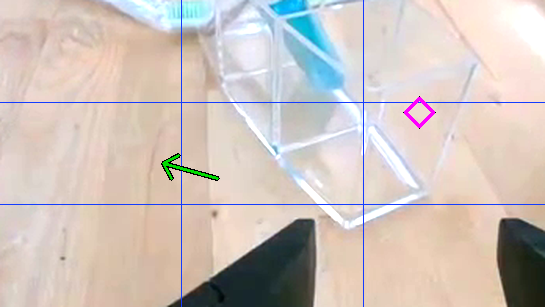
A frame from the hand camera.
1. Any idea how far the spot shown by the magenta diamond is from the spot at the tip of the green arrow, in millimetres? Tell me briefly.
Around 146 mm, point to point.
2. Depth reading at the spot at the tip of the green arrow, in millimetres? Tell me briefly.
256 mm from the camera.
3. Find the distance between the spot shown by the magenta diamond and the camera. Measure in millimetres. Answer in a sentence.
The spot shown by the magenta diamond sits about 291 mm away.
